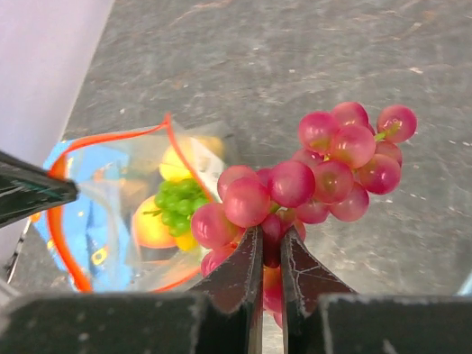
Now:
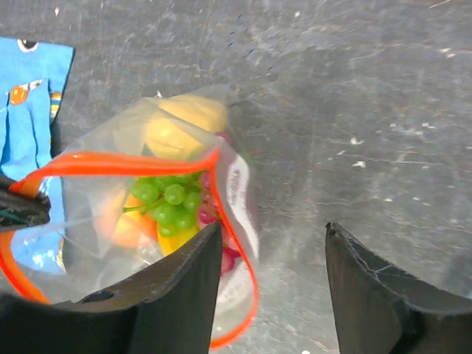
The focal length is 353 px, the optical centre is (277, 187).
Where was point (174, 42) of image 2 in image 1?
[204, 113]
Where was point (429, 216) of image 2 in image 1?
[427, 208]
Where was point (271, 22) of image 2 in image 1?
[273, 81]
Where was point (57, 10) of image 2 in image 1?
[122, 110]
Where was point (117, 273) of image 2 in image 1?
hidden
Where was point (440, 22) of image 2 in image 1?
[405, 49]
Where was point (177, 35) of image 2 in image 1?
[205, 107]
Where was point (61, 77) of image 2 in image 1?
[126, 156]
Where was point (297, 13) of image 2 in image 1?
[292, 70]
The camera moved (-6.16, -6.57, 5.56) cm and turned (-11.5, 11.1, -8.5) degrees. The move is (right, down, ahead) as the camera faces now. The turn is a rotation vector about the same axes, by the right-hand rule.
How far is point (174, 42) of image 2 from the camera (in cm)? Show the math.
In image 1: (204, 113)
Lens distortion: small
Without the rotation = (204, 113) rotated by (11.5, -11.1, 8.5) degrees = (140, 10)
Shift in x = 140 - 174 = -34 px
Pixels from centre = 140 - 277 = -137 px
Depth = (focal length * move right - pixels from centre * move ahead) / shift = (353 * (-6.16) - (-137) * 5.56) / (-34) = (-2174.48 - (-761.72)) / (-34) = -1412.76 / (-34) = 41.6 cm
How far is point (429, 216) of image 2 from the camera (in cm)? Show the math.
In image 1: (427, 208)
Lens distortion: small
Without the rotation = (427, 208) rotated by (11.5, -11.1, 8.5) degrees = (353, 154)
Shift in x = 353 - 429 = -76 px
Pixels from centre = 353 - 277 = 76 px
Depth = (focal length * move right - pixels from centre * move ahead) / shift = (353 * (-6.16) - 76 * 5.56) / (-76) = (-2174.48 - 422.56) / (-76) = -2597.04 / (-76) = 34.2 cm
